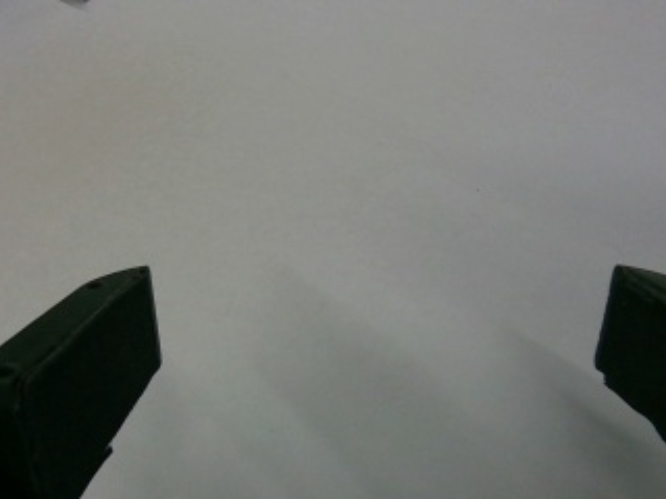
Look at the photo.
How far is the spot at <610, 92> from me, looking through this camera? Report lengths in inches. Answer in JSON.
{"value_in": 7}
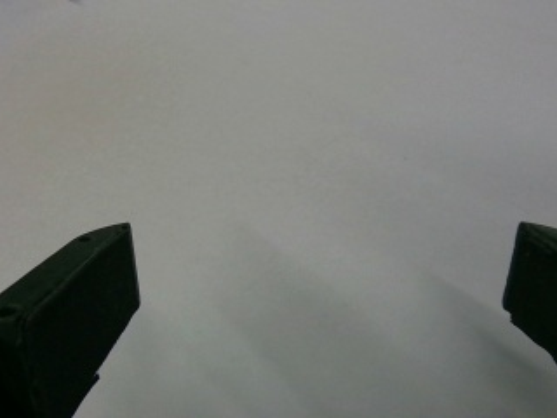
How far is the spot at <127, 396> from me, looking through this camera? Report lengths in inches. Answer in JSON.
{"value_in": 5}
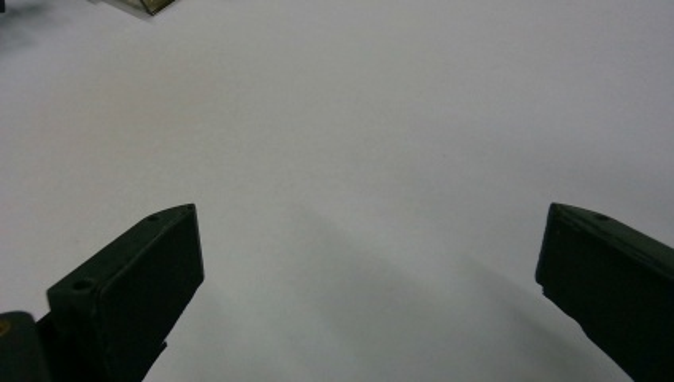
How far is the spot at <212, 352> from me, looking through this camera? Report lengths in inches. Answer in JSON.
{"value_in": 5}
